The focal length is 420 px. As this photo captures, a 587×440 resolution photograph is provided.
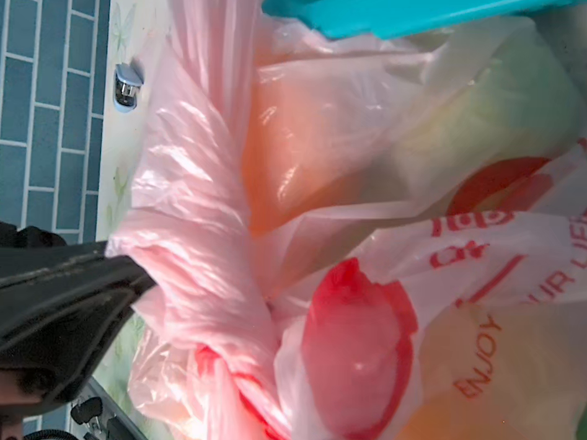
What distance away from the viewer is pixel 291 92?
0.130 m

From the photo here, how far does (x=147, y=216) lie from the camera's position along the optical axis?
0.125 m

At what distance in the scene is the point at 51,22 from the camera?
27.35 inches

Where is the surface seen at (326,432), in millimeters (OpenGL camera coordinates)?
(7, -37, -80)

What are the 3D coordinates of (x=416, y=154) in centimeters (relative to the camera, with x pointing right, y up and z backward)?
(3.9, 1.9, -12.9)

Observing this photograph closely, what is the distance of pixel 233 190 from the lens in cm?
12.2

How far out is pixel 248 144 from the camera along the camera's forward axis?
0.436 feet

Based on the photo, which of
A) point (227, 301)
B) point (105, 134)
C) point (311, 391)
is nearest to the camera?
point (311, 391)

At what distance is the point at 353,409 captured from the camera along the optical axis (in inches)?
3.22

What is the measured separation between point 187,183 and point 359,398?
73 millimetres

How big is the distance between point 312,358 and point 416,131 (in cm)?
7.6

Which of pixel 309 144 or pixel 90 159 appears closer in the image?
pixel 309 144

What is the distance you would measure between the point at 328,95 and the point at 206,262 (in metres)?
0.060

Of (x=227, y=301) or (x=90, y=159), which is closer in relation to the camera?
(x=227, y=301)

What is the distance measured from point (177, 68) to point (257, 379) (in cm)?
8.4

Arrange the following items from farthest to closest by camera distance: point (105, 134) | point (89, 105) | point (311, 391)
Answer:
point (89, 105) → point (105, 134) → point (311, 391)

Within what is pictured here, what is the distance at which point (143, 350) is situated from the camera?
15.5 centimetres

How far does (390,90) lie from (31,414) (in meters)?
0.165

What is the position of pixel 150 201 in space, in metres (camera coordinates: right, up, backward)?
(-0.042, 0.005, -0.128)

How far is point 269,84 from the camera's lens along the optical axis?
132mm

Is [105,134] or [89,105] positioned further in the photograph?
[89,105]

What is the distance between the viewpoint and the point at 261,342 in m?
0.107
